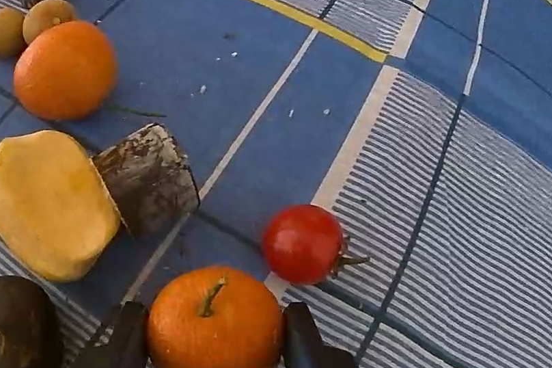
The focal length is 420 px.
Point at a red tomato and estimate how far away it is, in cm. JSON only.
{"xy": [305, 240], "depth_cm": 12.4}
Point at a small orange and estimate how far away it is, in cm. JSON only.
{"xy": [65, 73], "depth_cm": 13.8}
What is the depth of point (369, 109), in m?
0.165
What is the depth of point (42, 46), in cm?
14.1
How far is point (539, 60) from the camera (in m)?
0.177
